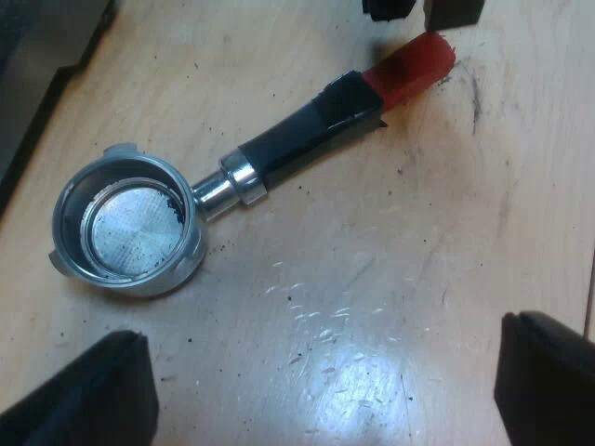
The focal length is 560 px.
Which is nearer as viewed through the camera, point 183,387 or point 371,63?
point 183,387

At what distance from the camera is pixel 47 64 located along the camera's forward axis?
0.27 metres

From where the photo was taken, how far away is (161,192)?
10.24 inches

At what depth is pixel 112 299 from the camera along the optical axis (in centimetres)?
26.5

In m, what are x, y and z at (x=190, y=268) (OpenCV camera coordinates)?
(-0.052, 0.014, 0.255)

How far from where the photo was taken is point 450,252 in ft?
0.90

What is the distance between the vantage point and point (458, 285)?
26.8 centimetres

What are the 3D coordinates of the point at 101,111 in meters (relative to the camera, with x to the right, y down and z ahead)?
(-0.108, -0.067, 0.301)

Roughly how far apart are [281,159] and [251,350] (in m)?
0.09

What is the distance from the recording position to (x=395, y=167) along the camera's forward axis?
29.0 centimetres

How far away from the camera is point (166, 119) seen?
0.30 metres

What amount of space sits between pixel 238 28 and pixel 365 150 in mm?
104

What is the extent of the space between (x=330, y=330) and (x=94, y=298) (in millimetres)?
111

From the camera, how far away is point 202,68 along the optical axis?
1.021 feet

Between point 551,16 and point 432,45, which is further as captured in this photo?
point 551,16

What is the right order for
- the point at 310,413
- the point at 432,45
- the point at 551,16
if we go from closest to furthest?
the point at 310,413 → the point at 432,45 → the point at 551,16

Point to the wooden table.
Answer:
(400, 280)

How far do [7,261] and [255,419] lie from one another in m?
0.14
